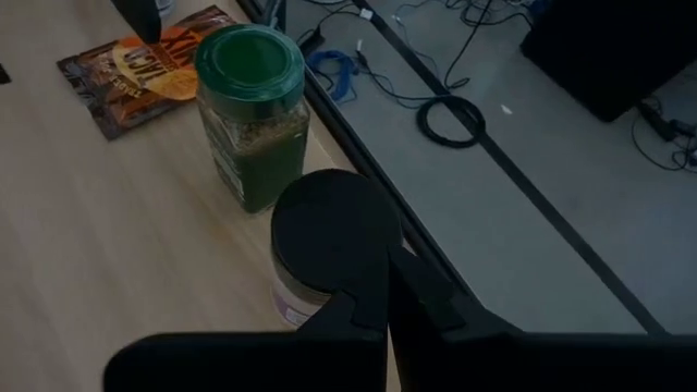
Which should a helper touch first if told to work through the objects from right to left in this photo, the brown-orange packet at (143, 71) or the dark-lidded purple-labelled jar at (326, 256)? the dark-lidded purple-labelled jar
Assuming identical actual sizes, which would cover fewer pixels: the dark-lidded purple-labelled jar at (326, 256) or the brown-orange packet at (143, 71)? the brown-orange packet
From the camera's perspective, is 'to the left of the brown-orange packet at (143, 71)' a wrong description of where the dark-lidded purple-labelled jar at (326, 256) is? yes
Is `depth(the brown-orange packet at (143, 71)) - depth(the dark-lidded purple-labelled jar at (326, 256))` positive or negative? positive
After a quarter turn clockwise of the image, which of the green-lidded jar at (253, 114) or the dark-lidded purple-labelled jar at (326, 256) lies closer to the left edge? the dark-lidded purple-labelled jar
